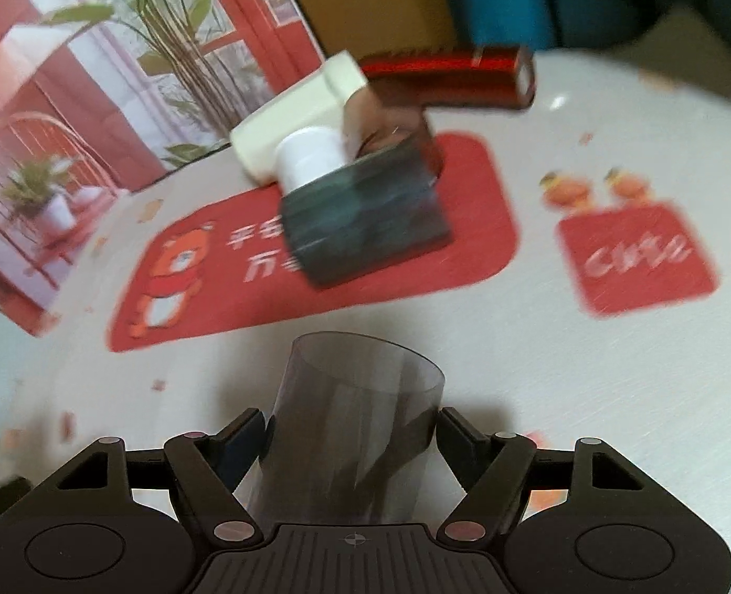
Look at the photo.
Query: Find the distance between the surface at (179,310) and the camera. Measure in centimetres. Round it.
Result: 30cm
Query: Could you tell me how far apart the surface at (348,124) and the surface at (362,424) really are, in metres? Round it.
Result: 0.25m
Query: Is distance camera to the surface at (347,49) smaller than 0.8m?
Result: Yep
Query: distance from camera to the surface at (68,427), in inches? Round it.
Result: 11in
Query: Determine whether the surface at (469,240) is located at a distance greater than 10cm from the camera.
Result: Yep
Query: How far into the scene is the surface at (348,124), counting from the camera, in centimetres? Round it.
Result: 29cm
